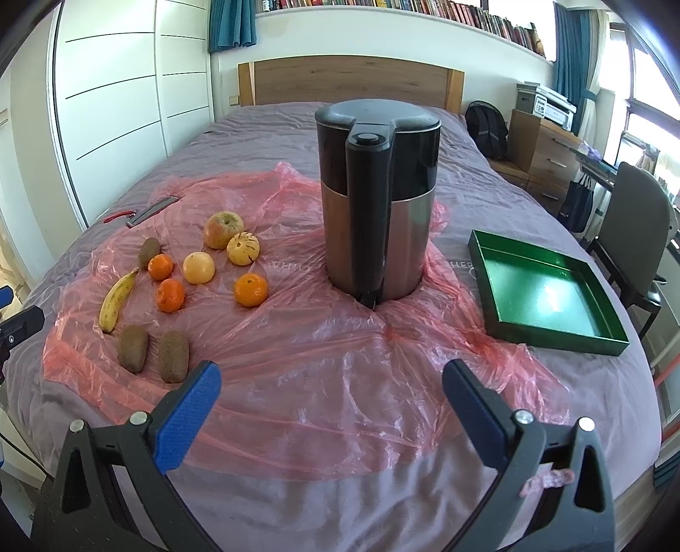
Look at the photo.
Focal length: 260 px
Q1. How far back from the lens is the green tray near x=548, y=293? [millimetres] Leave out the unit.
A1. 332

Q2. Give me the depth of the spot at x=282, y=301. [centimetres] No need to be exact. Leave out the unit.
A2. 32

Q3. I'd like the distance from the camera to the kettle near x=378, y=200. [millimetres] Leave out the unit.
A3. 177

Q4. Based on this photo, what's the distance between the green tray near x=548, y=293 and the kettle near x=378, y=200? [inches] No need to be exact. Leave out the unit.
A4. 15

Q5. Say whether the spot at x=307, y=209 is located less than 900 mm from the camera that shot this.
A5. Yep.

